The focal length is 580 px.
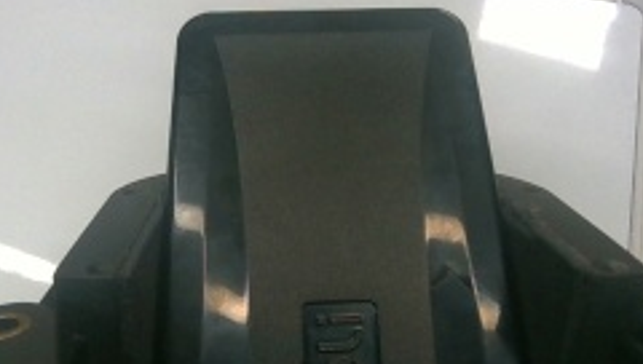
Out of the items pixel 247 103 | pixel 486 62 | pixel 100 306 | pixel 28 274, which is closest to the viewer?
pixel 100 306

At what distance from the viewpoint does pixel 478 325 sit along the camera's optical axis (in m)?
0.076

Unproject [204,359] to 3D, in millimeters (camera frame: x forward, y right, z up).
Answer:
(72, -15, -23)

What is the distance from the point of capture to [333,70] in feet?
0.309

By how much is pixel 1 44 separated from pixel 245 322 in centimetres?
19.8

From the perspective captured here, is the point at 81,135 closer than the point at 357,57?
No

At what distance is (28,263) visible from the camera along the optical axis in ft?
0.552

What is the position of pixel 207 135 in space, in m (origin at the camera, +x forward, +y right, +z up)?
(0.089, -0.017, 0.007)

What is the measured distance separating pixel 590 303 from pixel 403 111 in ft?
0.123

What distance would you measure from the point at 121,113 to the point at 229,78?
12.1 centimetres

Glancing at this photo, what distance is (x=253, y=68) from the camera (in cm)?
9.5

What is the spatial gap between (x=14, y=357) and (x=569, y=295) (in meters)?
0.065

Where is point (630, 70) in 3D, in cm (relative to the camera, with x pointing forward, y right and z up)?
(21.6, 10.9, 3.9)

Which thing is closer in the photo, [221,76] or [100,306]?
[100,306]

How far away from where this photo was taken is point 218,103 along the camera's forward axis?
9.2 cm

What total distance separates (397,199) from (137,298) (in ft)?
0.124

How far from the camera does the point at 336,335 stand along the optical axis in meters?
0.073

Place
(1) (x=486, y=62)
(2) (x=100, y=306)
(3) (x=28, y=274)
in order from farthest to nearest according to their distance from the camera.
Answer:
(1) (x=486, y=62) > (3) (x=28, y=274) > (2) (x=100, y=306)

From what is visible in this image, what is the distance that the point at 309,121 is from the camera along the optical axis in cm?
8.9

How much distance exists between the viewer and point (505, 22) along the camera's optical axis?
0.750ft

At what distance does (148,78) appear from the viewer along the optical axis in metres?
0.210

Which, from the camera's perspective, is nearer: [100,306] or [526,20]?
[100,306]
